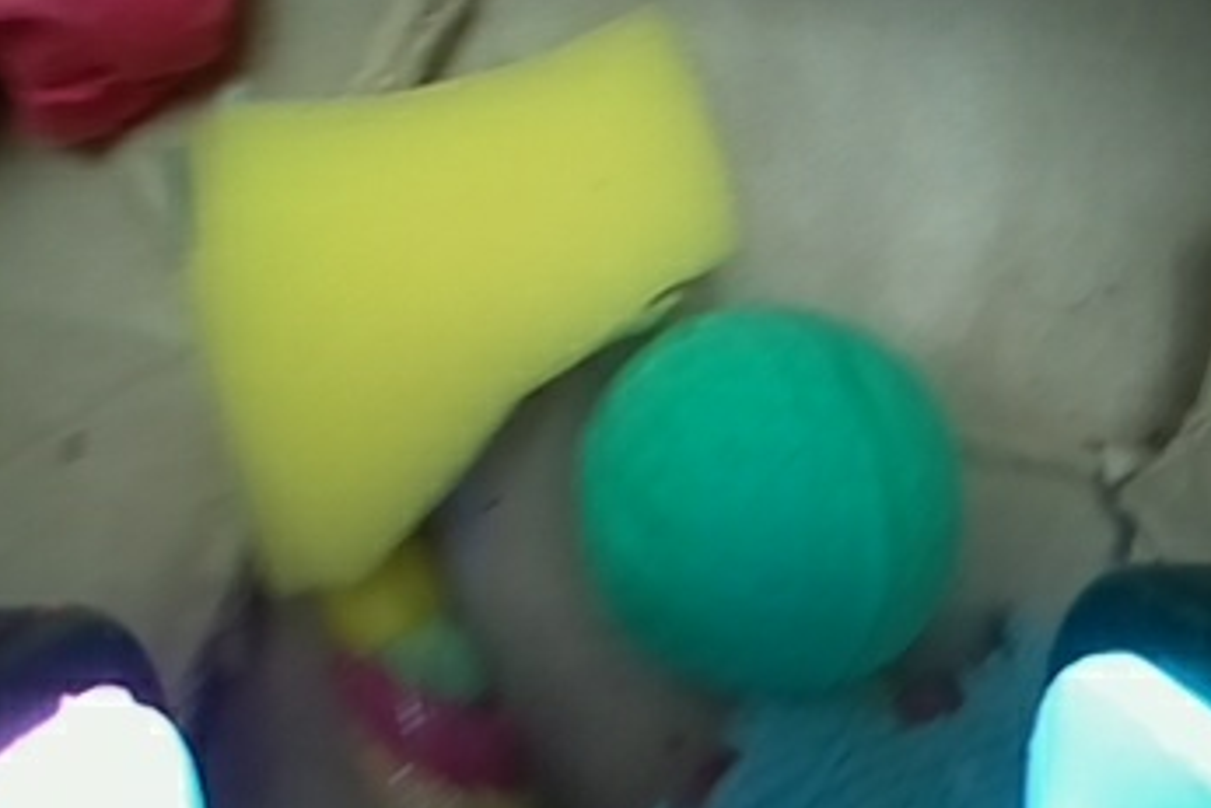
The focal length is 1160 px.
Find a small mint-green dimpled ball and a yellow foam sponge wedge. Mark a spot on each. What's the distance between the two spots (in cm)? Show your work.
Small mint-green dimpled ball: at (771, 466), depth ≈ 10.7 cm
Yellow foam sponge wedge: at (411, 257), depth ≈ 10.6 cm
Gap in the image plane ≈ 3.8 cm
Depth gap = 10.7 - 10.6 = 0.1 cm
Straight-line distance = √(gap in the image plane² + depth gap²) = √(3.8² + 0.1²) = 3.8 cm
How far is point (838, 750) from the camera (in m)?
0.108
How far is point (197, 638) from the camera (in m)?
0.132
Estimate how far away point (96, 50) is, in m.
0.112
